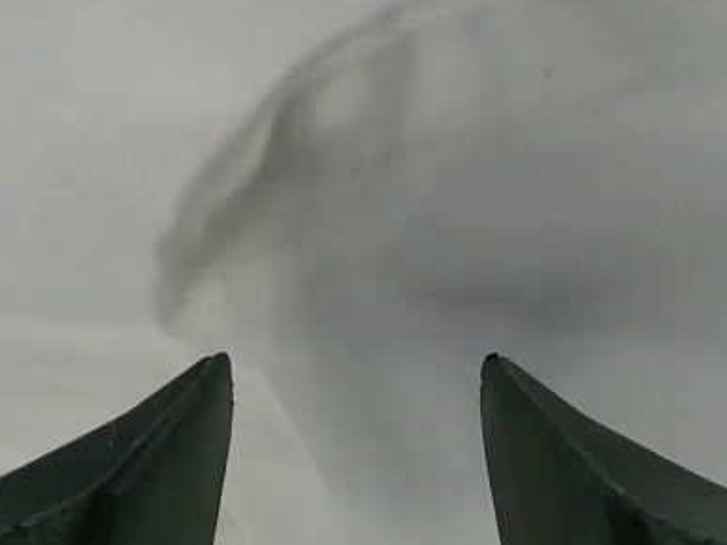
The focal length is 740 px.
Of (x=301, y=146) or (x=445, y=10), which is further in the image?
(x=301, y=146)

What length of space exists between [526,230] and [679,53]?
1.85 inches

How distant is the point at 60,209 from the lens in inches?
7.95

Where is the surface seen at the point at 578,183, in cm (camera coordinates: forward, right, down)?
(15.8, 4.6, -1.9)

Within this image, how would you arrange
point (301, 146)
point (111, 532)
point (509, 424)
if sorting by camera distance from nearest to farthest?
point (111, 532), point (509, 424), point (301, 146)

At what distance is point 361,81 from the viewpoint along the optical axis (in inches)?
6.46

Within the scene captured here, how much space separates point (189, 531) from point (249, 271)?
0.089 meters

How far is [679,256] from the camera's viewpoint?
15.6 centimetres

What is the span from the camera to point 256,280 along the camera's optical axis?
19.1 centimetres

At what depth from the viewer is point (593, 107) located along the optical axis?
0.151 metres

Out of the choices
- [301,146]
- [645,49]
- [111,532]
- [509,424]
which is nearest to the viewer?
[111,532]

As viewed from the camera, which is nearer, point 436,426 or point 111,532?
point 111,532

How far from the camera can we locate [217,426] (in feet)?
0.435

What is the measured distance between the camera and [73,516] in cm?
7.0

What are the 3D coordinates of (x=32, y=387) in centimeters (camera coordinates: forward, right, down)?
(23.0, -10.5, 3.6)

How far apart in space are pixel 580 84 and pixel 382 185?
0.159 feet

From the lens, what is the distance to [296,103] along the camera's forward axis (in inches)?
6.71

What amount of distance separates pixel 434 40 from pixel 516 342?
0.072 meters

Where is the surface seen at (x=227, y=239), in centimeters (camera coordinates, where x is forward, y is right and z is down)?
(18.9, -3.5, -0.8)

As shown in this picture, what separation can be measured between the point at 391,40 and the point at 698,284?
0.277 ft

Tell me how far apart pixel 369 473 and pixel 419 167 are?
87mm

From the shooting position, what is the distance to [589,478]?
0.084m

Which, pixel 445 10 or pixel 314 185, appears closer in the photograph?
pixel 445 10
